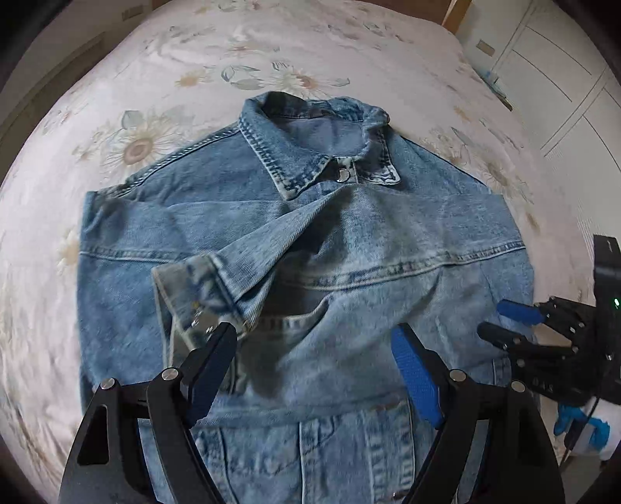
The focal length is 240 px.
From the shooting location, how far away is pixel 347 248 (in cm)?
19.7

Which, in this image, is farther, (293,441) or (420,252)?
(420,252)

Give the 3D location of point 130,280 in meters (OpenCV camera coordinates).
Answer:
(-0.164, 0.018, 0.170)

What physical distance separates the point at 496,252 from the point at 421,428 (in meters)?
0.217

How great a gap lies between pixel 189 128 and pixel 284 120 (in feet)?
0.399

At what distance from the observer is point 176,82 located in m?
0.280

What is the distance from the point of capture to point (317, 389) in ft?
0.544

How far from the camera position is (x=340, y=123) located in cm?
27.1

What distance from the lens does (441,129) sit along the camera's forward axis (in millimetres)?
333

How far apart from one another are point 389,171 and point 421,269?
0.401ft

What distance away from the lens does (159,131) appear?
0.235m

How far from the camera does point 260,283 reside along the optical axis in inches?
6.71

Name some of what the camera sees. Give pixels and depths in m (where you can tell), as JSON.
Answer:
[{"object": "blue denim jacket", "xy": [349, 248], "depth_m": 0.197}, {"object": "pale floral bedspread", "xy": [155, 97], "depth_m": 0.260}, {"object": "wooden headboard", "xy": [454, 14]}, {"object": "cuff", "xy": [193, 294], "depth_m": 0.160}]

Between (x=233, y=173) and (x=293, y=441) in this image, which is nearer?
(x=293, y=441)

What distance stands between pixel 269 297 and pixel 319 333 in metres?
0.047

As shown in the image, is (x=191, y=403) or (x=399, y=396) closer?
(x=191, y=403)

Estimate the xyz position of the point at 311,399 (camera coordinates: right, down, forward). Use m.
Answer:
(-0.001, 0.107, 0.162)

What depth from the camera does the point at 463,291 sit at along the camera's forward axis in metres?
0.205
